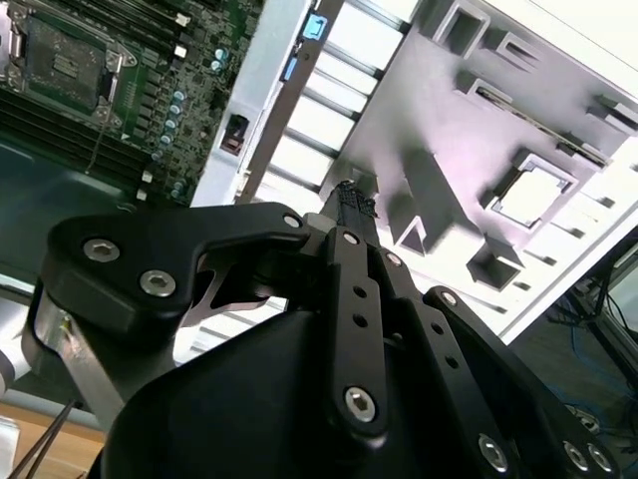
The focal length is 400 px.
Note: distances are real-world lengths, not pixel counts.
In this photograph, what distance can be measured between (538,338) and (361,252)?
178.1 centimetres

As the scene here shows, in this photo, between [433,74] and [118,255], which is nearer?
[118,255]

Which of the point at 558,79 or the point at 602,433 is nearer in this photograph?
the point at 558,79

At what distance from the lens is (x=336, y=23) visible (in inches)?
12.31

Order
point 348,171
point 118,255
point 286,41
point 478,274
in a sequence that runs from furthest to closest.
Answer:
point 478,274, point 348,171, point 286,41, point 118,255

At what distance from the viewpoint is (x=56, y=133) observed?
0.35 m

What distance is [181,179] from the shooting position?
14.44 inches

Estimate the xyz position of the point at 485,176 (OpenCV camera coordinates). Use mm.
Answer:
(158, -57, 369)

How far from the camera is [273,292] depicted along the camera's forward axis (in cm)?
10.9

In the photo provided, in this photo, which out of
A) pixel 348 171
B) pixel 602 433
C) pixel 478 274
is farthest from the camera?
pixel 602 433

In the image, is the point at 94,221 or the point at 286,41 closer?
the point at 94,221

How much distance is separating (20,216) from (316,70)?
10.16 inches

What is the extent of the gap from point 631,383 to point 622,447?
143.1cm

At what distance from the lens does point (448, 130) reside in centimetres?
34.9

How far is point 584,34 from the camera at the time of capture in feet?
1.01

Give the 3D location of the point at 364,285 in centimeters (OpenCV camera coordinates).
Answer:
(1.2, 1.2, 9.7)

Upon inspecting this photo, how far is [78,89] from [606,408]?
233.0 cm

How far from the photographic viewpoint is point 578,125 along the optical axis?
1.117 feet

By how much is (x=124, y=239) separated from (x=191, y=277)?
0.052ft

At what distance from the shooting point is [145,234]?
8.3 centimetres

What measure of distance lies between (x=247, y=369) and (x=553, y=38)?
1.189 feet

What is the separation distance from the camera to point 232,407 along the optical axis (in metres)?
0.06

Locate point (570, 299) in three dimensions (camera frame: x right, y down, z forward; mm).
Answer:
(774, 190, 1196)
